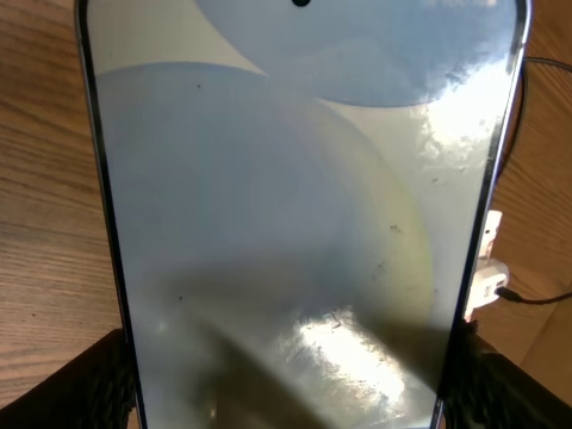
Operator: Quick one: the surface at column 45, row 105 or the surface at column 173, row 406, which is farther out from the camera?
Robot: The surface at column 45, row 105
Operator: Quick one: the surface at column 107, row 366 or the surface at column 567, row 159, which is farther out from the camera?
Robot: The surface at column 567, row 159
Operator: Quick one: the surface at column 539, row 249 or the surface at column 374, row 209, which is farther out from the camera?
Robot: The surface at column 539, row 249
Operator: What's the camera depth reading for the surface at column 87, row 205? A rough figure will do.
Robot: Approximately 25 cm
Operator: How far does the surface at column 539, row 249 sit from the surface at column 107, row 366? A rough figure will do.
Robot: Approximately 66 cm
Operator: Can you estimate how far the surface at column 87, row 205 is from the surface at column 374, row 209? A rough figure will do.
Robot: Approximately 23 cm
